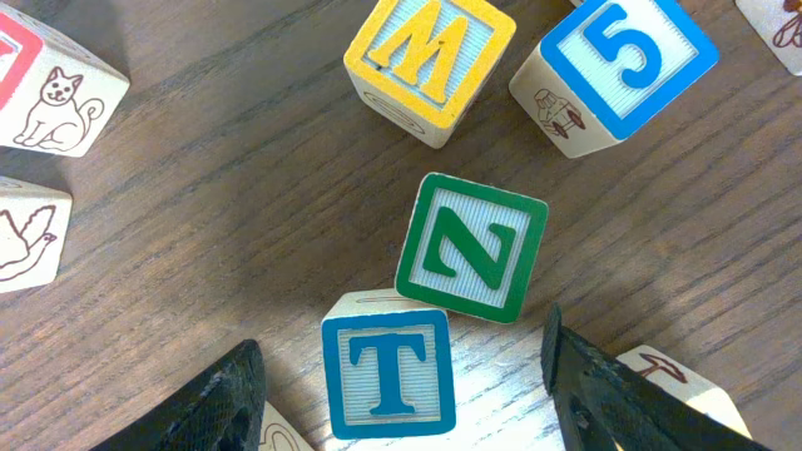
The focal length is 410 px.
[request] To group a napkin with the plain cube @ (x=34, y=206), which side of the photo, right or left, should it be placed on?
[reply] Left
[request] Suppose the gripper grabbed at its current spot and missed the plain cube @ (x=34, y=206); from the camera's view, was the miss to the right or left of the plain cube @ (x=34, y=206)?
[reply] Right
